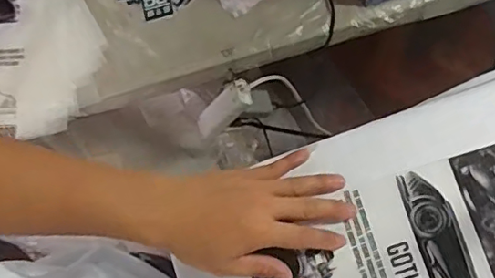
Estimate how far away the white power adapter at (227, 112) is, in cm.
80.1
